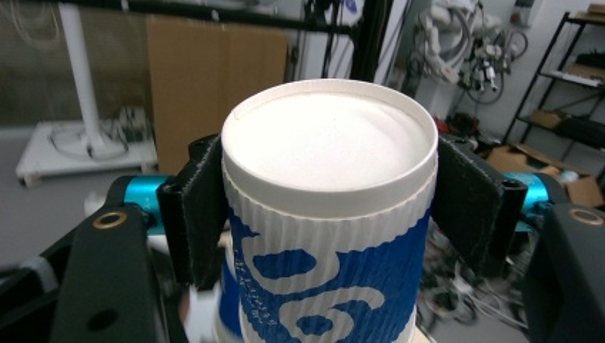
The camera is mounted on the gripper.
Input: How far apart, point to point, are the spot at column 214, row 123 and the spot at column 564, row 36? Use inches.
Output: I get 111.5 in.
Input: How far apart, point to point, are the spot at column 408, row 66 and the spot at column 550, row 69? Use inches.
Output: I get 44.6 in.
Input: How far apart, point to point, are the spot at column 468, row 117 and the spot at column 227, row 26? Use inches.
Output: I get 96.9 in.
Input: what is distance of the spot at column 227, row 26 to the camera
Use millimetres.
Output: The depth is 1541 mm.
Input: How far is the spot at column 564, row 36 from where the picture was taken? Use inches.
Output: About 98.1 in from the camera.
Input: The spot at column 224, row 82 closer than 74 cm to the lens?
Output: no
